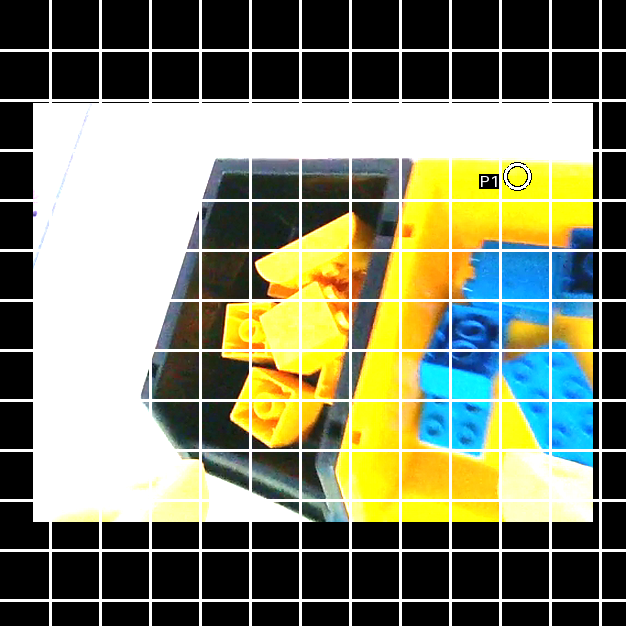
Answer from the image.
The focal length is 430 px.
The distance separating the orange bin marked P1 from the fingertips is 5 inches.
